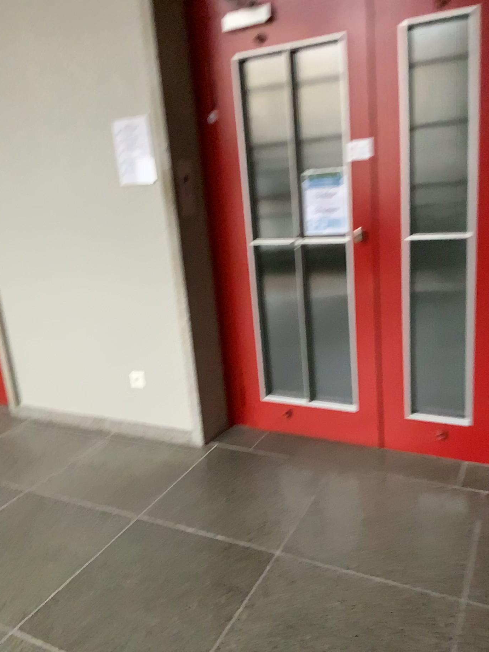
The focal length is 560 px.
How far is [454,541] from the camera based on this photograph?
2131 mm

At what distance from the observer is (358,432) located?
2.90 m

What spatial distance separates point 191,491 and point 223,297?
40.8 inches

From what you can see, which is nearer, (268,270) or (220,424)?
(268,270)

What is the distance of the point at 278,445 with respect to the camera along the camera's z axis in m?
3.03

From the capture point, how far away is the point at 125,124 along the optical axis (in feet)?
9.03

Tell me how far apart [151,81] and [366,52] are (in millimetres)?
986

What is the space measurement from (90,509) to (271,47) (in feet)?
7.46

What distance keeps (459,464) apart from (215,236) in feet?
5.44

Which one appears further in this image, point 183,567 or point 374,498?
point 374,498

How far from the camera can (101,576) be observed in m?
2.13

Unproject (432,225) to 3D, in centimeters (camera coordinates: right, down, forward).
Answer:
(157, -84, 468)

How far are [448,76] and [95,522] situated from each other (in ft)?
13.8

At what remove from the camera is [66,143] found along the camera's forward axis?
296 cm

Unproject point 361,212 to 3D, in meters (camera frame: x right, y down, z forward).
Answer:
(0.54, -0.52, 2.59)

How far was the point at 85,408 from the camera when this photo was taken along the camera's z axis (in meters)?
3.45

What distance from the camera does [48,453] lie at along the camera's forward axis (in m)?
3.16

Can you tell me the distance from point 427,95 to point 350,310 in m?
2.77

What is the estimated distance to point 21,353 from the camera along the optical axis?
3589 mm

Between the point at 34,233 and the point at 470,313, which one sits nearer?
the point at 470,313

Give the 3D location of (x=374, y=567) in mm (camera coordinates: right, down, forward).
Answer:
(470, 874, 2041)

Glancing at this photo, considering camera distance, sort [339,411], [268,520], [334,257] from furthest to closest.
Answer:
[339,411], [334,257], [268,520]

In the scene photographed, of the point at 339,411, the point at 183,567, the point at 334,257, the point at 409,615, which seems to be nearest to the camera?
the point at 409,615
